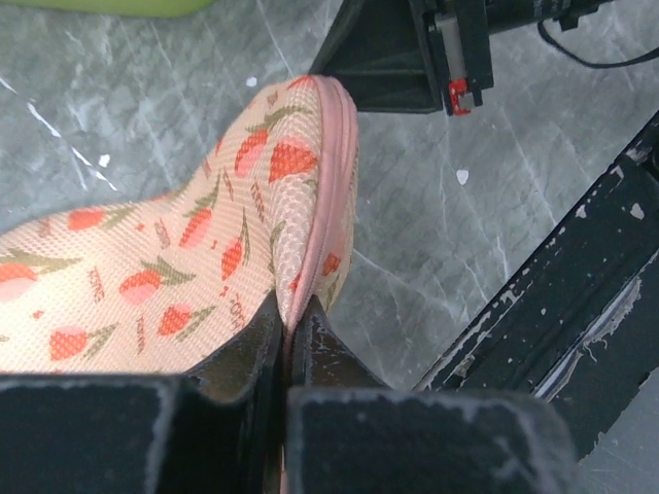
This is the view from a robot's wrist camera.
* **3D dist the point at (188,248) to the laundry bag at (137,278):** 3.8 cm
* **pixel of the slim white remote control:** Not in this picture
